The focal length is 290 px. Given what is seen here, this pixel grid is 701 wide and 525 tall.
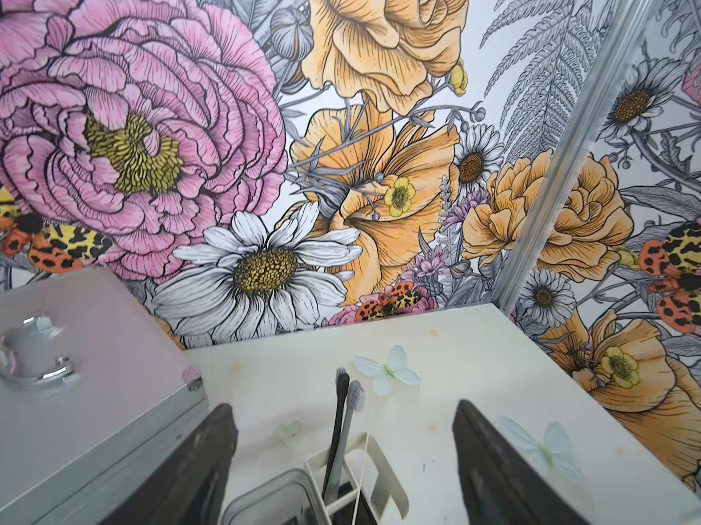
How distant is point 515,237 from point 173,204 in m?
0.674

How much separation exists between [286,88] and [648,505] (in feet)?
2.265

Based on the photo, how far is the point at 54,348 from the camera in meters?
0.278

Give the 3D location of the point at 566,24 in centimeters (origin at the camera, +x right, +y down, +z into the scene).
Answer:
(33.8, -35.0, 45.6)

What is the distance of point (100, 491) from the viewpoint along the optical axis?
23.8cm

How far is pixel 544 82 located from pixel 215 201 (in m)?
0.560

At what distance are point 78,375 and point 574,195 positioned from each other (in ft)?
2.596

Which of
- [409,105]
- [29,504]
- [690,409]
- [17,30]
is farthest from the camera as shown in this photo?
[690,409]

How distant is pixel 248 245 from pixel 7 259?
0.281m

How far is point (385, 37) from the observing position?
37.7 cm

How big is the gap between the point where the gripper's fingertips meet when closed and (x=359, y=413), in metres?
0.385

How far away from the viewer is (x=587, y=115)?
21.00 inches

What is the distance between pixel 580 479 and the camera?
0.413 m

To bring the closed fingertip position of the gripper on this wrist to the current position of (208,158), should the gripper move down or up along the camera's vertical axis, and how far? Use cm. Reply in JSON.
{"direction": "up", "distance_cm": 17.4}

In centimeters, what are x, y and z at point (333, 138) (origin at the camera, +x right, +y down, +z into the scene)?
(-2.5, -16.7, 41.7)

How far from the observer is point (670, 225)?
1.521 feet

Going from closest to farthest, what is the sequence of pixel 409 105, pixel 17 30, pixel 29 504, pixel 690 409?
pixel 29 504
pixel 17 30
pixel 409 105
pixel 690 409

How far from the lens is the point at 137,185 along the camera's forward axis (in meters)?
0.363

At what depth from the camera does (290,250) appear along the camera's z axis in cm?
48.3

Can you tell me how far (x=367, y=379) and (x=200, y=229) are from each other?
0.341 m

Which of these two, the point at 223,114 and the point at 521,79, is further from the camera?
the point at 521,79

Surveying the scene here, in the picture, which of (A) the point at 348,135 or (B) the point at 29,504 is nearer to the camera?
(B) the point at 29,504

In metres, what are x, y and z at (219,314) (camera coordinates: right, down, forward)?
(-0.222, 0.082, 0.499)

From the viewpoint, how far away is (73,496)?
0.222m

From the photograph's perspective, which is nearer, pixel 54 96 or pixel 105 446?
pixel 105 446

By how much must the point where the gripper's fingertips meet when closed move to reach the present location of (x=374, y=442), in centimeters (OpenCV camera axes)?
(2.5, 11.9, 20.1)

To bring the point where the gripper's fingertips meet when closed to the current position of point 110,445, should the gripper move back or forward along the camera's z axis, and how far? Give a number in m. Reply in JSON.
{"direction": "forward", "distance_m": 0.134}
